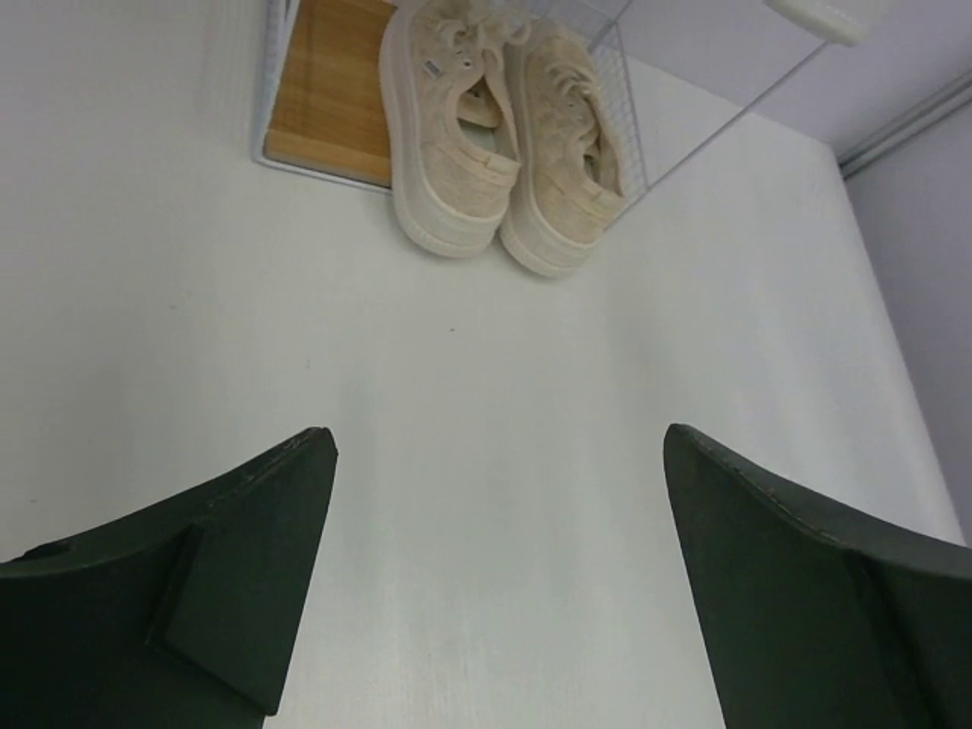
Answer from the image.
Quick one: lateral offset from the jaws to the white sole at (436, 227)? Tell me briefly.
4.4 centimetres to the left or so.

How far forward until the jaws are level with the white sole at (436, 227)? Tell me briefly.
26.3 centimetres.

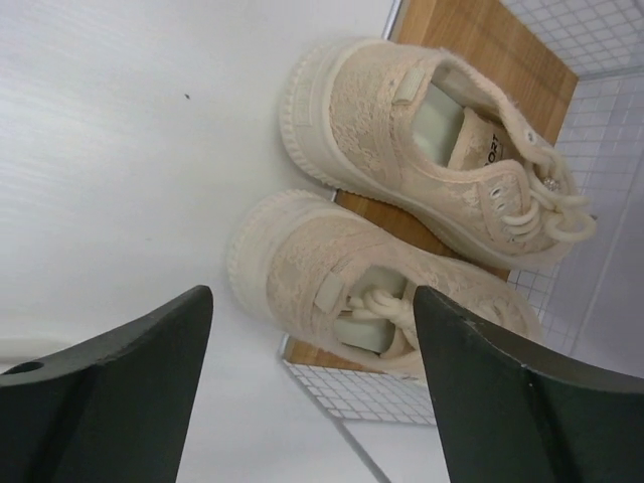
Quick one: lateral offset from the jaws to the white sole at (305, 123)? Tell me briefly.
0.4 centimetres to the left or so.

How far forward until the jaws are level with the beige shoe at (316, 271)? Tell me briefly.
2.4 centimetres.

